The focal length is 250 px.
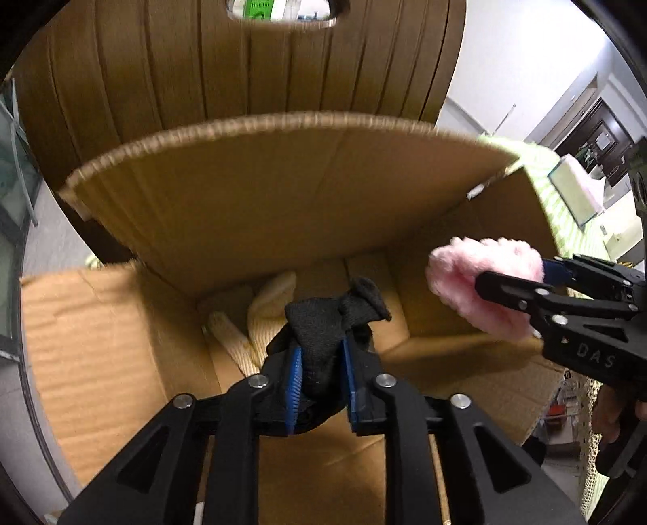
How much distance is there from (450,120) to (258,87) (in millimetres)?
2754

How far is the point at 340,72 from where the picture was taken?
16.9cm

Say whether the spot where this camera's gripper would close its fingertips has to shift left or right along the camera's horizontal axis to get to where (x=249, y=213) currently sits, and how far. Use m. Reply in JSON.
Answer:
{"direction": "left", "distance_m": 0.041}

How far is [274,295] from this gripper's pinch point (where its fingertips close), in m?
0.186

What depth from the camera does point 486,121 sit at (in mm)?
1959

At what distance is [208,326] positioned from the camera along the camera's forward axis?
30.8 cm

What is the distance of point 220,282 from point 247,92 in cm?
20.4

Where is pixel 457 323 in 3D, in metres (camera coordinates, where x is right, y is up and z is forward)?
(0.171, -0.063, 0.273)

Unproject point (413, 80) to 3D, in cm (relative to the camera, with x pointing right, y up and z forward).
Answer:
(9.9, 20.6, 19.2)

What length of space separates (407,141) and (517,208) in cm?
15.1

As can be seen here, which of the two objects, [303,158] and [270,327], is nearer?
[303,158]

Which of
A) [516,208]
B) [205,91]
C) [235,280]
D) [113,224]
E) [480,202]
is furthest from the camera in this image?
[235,280]

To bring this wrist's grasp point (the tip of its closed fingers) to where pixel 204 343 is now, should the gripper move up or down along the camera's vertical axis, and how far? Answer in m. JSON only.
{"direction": "down", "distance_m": 0.058}

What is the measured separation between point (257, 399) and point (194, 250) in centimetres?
13.0

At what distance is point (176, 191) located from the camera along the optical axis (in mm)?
92

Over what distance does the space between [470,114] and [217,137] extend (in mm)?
3268

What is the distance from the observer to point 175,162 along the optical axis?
0.242 feet

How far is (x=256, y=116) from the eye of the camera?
0.176 meters

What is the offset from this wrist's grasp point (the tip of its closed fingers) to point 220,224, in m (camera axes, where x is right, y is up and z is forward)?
(-0.059, 0.064, 0.007)

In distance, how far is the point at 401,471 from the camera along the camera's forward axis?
0.135 feet

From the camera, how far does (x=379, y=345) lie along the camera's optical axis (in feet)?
1.160

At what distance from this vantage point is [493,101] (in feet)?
5.689

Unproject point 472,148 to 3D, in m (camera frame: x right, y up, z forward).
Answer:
(0.092, 0.076, 0.116)

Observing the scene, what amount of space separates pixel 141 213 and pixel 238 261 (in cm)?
12.6

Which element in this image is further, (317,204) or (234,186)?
(317,204)

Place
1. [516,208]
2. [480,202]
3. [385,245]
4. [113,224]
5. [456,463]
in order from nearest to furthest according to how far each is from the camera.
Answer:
[456,463]
[113,224]
[516,208]
[480,202]
[385,245]

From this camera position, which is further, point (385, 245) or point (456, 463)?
point (385, 245)
